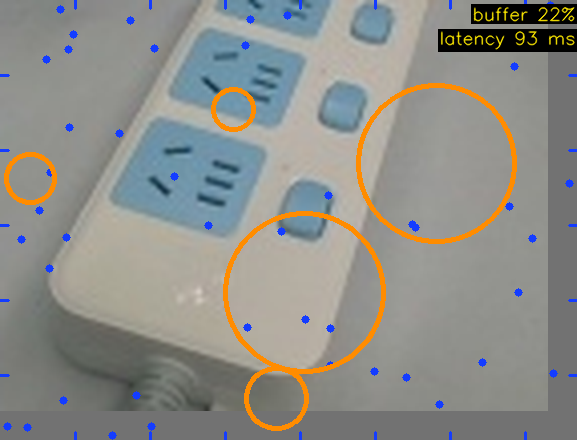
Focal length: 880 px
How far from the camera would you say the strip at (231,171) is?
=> The strip at (231,171) sits about 24.5 centimeters away.
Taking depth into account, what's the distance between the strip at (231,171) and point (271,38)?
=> Best guess: 5.8 centimeters.
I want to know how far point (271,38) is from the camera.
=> About 28.2 centimeters.
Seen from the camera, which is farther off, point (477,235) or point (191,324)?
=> Point (477,235), it's more distant.
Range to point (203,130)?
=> Roughly 25.2 centimeters.
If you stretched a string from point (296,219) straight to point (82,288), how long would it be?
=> Roughly 5.7 centimeters in a straight line.
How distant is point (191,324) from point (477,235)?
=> I'd say 10.8 centimeters.
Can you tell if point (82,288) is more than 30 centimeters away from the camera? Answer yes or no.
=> no
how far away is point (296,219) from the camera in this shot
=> It's 23.3 centimeters away.
